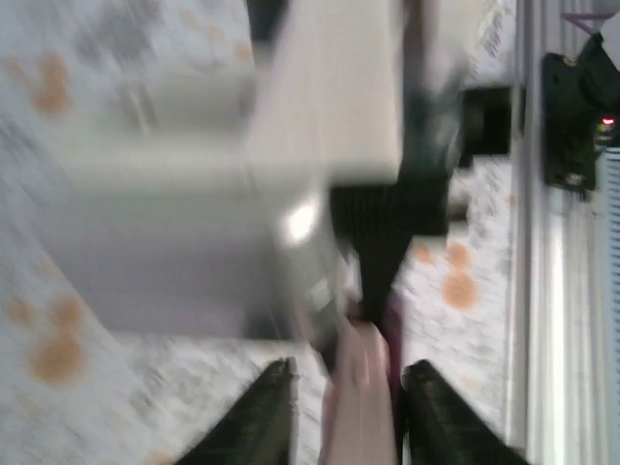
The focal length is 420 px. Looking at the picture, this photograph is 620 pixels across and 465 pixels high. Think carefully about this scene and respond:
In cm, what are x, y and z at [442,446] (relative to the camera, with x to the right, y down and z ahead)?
(2.0, 3.2, 6.1)

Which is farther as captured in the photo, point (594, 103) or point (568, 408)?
point (594, 103)

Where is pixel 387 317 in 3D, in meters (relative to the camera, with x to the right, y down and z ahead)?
(0.025, 0.026, 0.130)

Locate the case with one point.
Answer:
[359,387]

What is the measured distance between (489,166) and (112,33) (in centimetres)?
48.0

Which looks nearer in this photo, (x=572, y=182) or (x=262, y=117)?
(x=262, y=117)

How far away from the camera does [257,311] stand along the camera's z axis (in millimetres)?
62

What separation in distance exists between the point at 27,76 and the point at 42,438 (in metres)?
0.379

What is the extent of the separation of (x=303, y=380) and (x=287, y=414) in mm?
339

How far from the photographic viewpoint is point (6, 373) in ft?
1.298

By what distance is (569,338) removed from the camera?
1.424 ft

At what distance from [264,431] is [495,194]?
0.484 metres

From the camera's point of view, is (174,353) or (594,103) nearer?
(174,353)

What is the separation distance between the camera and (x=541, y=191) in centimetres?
48.9

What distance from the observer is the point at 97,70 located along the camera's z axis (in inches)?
19.57

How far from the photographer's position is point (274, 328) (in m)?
0.063

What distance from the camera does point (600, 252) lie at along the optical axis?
466 millimetres

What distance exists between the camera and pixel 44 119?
474mm
